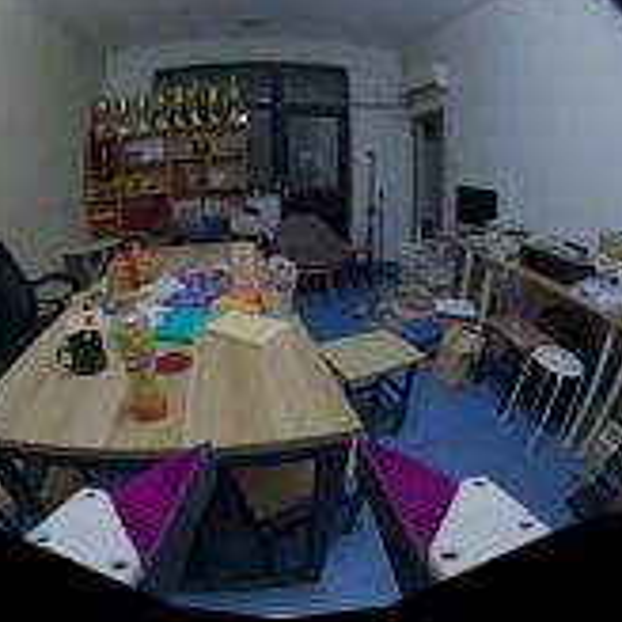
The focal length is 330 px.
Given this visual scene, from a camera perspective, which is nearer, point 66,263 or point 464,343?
point 464,343

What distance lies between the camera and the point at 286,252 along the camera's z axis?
9.858 feet

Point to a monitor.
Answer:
(479,214)

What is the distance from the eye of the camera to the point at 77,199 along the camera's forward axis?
272.2cm

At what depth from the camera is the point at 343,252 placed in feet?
10.542

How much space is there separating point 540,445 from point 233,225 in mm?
3088

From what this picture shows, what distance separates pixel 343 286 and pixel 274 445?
10.811ft

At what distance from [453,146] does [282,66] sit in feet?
7.149

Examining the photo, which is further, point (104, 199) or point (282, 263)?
point (104, 199)

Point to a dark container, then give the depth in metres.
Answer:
[85,350], 0.595 metres

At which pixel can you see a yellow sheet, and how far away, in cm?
[252, 328], 85.9 cm

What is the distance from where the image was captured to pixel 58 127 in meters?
2.058

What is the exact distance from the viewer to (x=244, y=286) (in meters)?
1.183

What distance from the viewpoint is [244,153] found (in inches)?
127.31

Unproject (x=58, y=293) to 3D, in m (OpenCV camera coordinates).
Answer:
(-2.376, -0.178, 2.478)

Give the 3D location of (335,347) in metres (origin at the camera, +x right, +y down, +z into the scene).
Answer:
(0.113, 0.162, 1.499)

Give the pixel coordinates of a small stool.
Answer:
(373,358)

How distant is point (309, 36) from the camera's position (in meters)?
2.973

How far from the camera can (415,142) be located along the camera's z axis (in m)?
3.750

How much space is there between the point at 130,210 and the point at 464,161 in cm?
351.2

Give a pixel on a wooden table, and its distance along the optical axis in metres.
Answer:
[218,388], 0.622 metres

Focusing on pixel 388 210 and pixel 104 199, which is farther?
pixel 388 210
